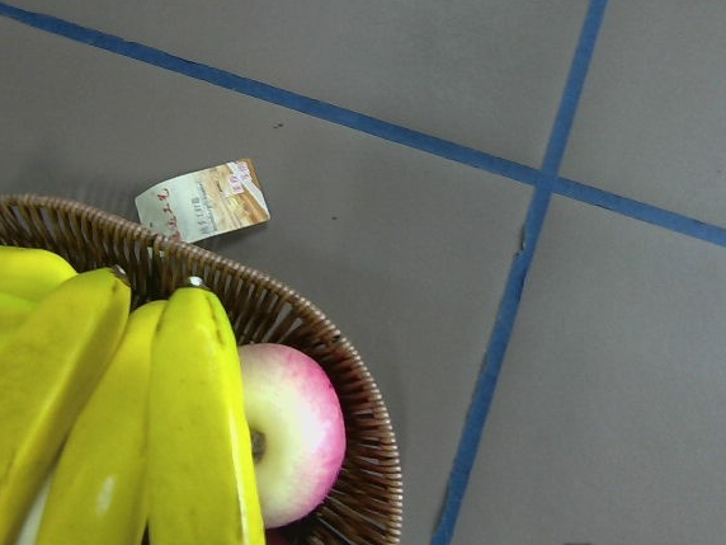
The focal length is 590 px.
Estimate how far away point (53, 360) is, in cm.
24.1
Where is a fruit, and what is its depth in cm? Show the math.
Pixel: (290, 398)
Endpoints: (283, 345), (309, 511)
Apparent size = sqrt((309 - 283)^2 + (511 - 345)^2) = 168 px
Physical size: about 7.3 cm
Depth = focal length * physical size / apparent size = 590 * 7.3 / 168 = 25.6 cm
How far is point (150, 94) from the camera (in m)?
0.357
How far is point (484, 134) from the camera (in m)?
0.347
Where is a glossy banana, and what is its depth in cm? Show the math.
Pixel: (202, 491)
Endpoints: (149, 416), (244, 416)
Apparent size = 244 - 149 = 95 px
Physical size: about 3.6 cm
Depth = focal length * physical size / apparent size = 590 * 3.6 / 95 = 22.4 cm
